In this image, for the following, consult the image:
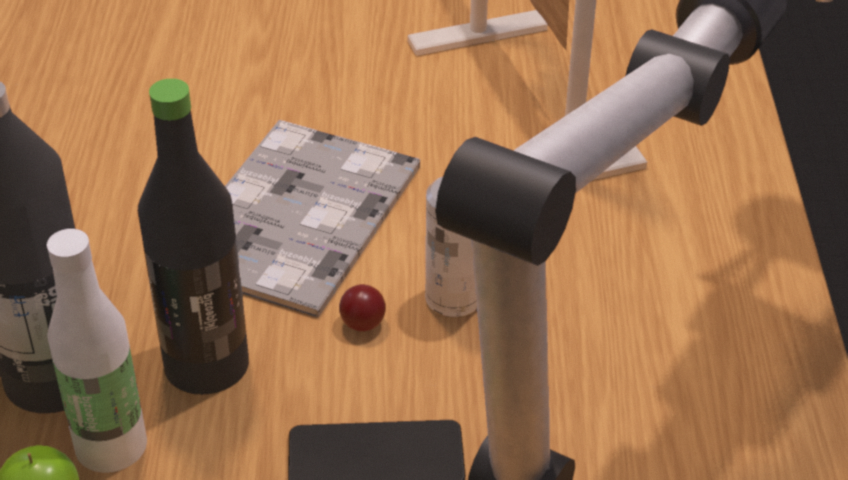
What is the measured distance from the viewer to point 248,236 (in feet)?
4.627

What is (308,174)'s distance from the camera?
1479mm

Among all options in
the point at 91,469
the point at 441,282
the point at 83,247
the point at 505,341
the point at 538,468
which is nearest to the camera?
the point at 505,341

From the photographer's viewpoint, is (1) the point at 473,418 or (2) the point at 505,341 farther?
(1) the point at 473,418

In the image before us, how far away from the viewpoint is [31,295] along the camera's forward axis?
1164mm

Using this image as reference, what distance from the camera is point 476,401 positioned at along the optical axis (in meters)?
1.272

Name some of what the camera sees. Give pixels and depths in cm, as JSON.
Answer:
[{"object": "bottle", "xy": [93, 361], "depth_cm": 112.3}]

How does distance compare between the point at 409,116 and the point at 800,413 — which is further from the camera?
the point at 409,116

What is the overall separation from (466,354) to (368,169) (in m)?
0.263

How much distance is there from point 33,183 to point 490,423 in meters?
0.401

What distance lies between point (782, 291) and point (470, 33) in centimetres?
49.4

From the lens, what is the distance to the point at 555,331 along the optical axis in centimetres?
133.4

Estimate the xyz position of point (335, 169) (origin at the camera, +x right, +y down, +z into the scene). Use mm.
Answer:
(-90, -72, 1485)

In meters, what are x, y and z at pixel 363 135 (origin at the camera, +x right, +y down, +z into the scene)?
(-0.064, -0.110, 1.544)

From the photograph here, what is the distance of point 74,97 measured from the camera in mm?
1589

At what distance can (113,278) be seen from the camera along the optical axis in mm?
1382

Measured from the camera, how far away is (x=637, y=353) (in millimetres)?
1315

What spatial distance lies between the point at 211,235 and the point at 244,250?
23.6 cm
